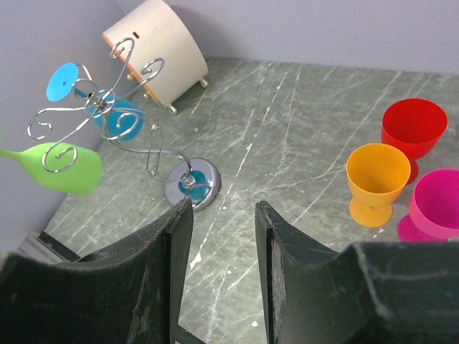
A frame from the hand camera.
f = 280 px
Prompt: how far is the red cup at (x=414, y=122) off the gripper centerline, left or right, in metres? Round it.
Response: right by 0.30

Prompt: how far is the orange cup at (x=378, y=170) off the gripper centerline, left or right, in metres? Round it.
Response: right by 0.23

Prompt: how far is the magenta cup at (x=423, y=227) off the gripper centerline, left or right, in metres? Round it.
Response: right by 0.26

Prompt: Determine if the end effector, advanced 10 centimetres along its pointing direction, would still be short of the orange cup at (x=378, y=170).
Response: yep

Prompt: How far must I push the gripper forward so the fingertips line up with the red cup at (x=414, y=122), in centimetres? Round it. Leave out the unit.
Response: 27

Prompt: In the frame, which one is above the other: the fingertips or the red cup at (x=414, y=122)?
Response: the red cup at (x=414, y=122)

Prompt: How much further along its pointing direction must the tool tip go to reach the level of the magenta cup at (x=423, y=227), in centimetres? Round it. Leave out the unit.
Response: 10

